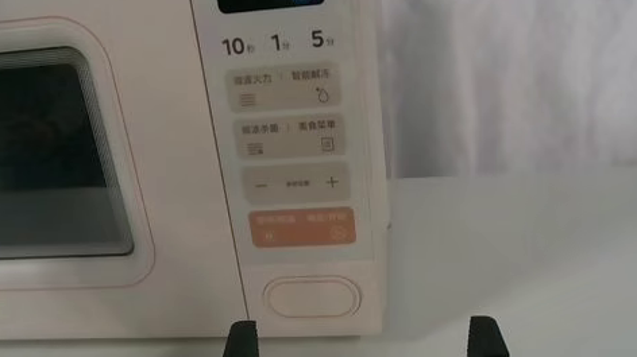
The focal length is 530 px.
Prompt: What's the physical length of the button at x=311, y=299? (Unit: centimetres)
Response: 5.8 centimetres

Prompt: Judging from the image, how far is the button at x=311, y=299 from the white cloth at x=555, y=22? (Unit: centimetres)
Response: 44.7 centimetres

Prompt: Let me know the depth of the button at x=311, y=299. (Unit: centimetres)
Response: 31.3 centimetres

